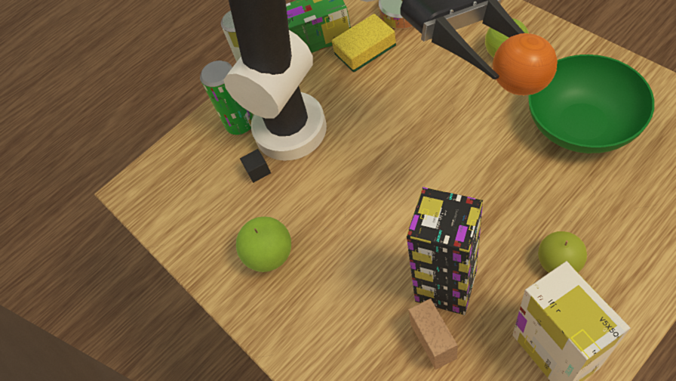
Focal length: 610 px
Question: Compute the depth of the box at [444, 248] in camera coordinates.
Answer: Around 66.8 cm.

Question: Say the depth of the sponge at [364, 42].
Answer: Around 106.4 cm.

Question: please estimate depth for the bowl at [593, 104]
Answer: Around 96.2 cm.

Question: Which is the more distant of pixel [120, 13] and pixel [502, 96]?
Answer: Pixel [120, 13].

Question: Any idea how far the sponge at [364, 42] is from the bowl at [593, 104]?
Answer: Around 39.1 cm.

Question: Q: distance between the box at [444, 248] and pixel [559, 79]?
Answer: Around 45.0 cm.

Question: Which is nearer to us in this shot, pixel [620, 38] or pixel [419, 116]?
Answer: Pixel [419, 116].

